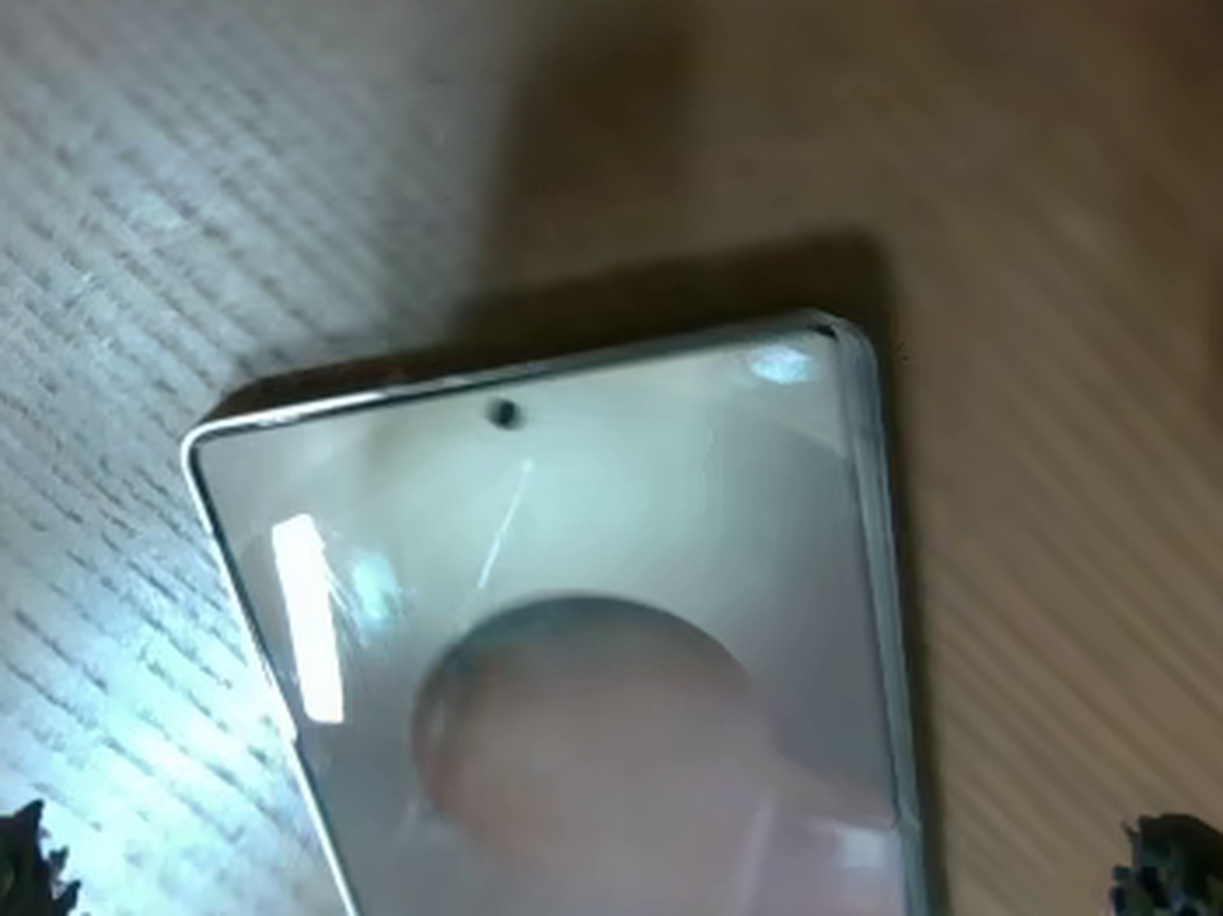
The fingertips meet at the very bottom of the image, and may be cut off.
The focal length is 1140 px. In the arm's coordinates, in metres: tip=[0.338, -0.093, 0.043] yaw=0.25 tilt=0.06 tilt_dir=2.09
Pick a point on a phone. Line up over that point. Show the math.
Phone: pixel (560, 557)
Where the gripper would land: (563, 618)
Error right in the picture ≈ 0.000 m
Error up in the picture ≈ 0.009 m
Picture right, in the arm's axes = (cos(yaw), sin(yaw)) = (cos(0.25), sin(0.25)) = (0.969, 0.247)
Picture up, in the arm's axes = (-sin(yaw), cos(yaw)) = (-0.247, 0.969)
Move = error right × picture right + error up × picture up = 0.000 × (0.969, 0.247) + 0.009 × (-0.247, 0.969) = (-0.002, 0.009) m
Target = tip + move = (0.338, -0.093) + (-0.002, 0.009) = (0.336, -0.084) m
Length of the move = √((-0.002)² + 0.009²) = 0.009 m
Lined up already (within 0.02 m)? 0.009 < 0.02, so yes
